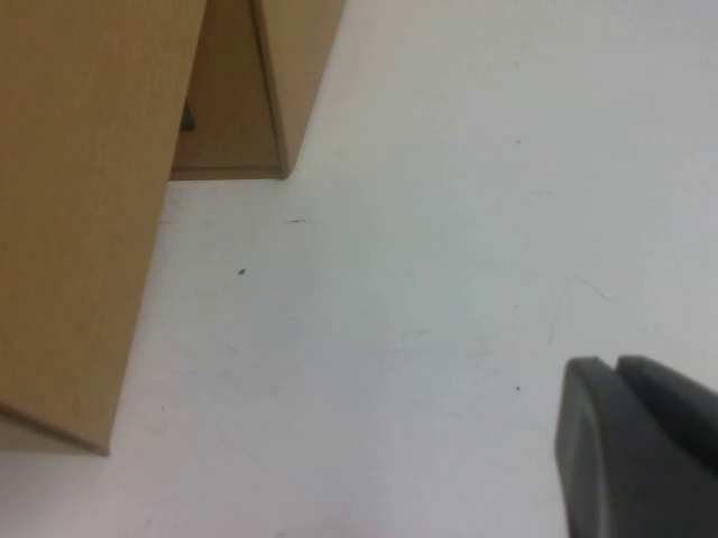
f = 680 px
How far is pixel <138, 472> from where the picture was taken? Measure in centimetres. 26.5 centimetres
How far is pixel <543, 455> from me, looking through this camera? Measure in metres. 0.253 metres
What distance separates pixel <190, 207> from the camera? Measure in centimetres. 39.7 centimetres
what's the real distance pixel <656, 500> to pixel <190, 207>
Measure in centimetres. 35.5 centimetres
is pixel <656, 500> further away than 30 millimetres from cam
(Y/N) Y
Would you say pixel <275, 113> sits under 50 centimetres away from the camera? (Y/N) Y
